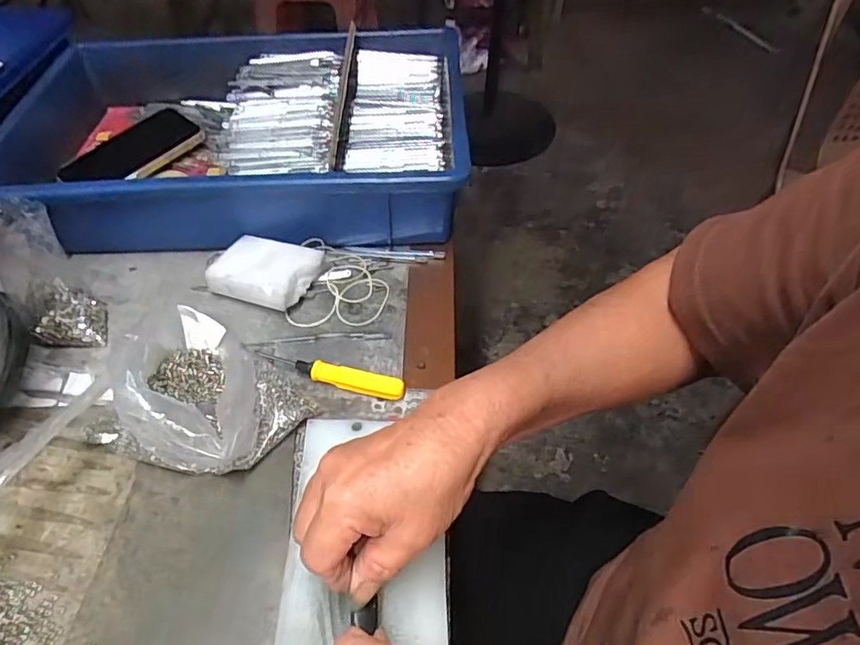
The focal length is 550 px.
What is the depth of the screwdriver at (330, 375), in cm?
41.1
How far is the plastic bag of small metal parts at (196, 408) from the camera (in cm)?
38.9
